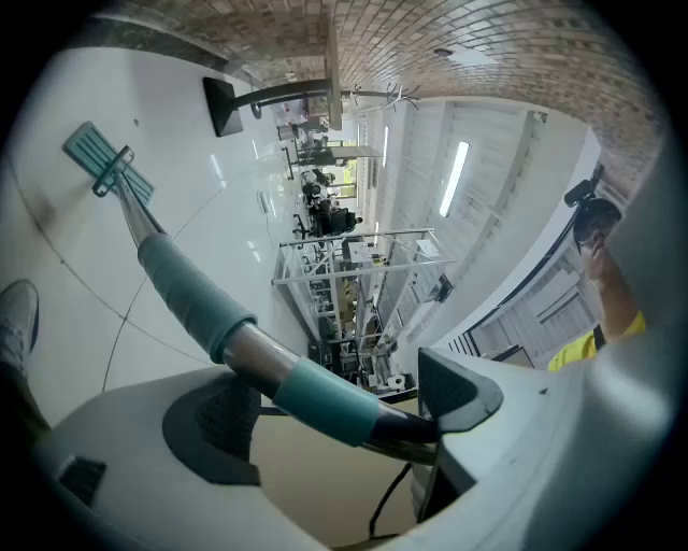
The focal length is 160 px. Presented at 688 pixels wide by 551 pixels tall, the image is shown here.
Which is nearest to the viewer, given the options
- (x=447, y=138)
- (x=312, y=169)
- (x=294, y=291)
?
(x=294, y=291)

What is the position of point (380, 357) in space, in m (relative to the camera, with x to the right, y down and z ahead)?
(0.884, 2.115, 3.840)

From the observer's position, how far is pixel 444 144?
2146 millimetres

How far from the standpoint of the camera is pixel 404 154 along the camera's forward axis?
3.370m

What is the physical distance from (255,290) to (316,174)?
384.6 cm

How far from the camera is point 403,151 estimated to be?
3315 millimetres

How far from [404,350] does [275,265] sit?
3949 millimetres

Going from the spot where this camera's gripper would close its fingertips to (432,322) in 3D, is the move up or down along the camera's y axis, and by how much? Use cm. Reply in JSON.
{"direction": "down", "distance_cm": 102.3}

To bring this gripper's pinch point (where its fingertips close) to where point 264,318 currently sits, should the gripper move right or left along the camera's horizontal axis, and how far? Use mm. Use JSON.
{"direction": "left", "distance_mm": 675}

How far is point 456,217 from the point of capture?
243.3cm

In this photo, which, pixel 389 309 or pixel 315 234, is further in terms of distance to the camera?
pixel 315 234

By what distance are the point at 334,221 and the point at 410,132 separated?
9.629 feet

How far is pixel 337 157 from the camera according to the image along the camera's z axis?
2.298 m

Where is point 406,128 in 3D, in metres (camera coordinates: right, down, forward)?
(1.421, -3.402, 2.855)

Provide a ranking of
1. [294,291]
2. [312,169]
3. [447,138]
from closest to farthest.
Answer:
1. [294,291]
2. [447,138]
3. [312,169]

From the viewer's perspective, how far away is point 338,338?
9.511 ft

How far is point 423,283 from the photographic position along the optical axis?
2.118m

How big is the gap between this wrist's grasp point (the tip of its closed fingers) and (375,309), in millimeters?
3091

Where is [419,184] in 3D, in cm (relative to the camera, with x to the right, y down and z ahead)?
(170.6, -208.8, 325.0)

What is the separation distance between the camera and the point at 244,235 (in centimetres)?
107.0

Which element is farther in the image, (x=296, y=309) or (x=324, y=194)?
(x=324, y=194)

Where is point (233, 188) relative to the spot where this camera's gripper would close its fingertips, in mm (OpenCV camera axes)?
(-784, -656, 808)

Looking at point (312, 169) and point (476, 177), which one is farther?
point (312, 169)

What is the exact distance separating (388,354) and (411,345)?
82.0cm

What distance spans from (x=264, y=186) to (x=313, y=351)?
252.9 centimetres

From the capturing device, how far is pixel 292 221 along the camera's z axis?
2.586 metres

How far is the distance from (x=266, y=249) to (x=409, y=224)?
12.283 ft
